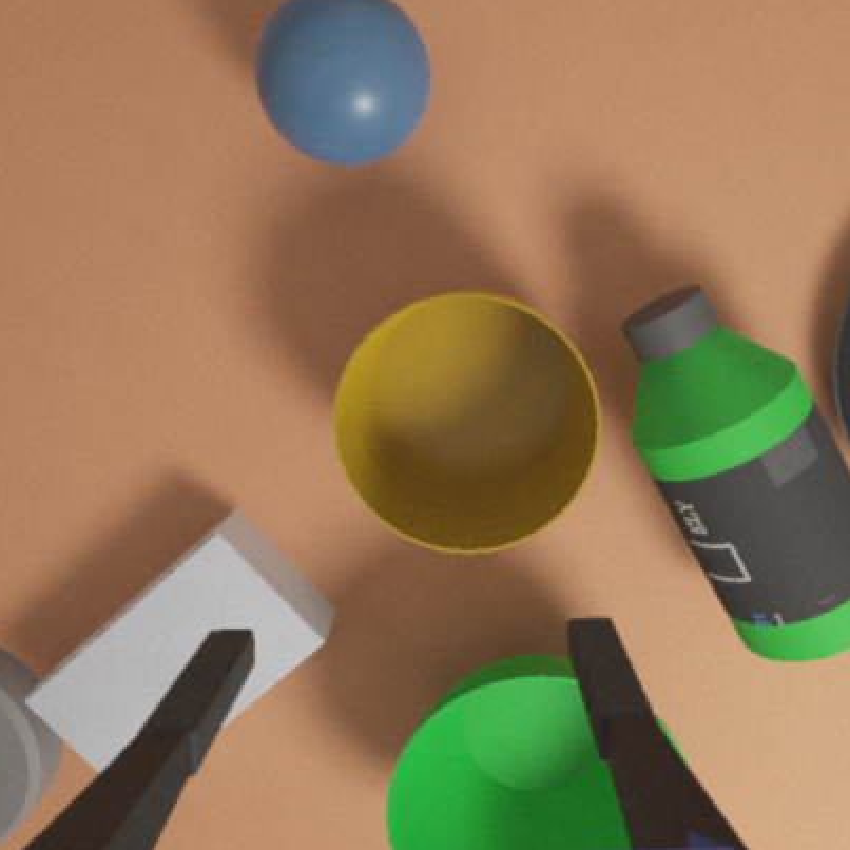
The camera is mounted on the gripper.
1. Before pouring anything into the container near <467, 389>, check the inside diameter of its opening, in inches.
approximately 3 inches
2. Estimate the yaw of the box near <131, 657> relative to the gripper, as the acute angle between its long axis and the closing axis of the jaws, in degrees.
approximately 40 degrees
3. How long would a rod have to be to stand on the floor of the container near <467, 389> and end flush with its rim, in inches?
approximately 2 inches
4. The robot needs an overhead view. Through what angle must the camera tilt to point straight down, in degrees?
approximately 16 degrees
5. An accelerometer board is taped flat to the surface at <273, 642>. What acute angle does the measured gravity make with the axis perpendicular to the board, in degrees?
approximately 0 degrees
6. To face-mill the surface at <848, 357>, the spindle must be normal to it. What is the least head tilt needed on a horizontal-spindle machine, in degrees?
approximately 57 degrees
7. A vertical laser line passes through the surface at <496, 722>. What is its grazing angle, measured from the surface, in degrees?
approximately 90 degrees
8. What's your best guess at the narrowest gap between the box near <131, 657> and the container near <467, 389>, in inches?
approximately 2 inches
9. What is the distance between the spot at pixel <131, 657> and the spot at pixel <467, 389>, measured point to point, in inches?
approximately 6 inches
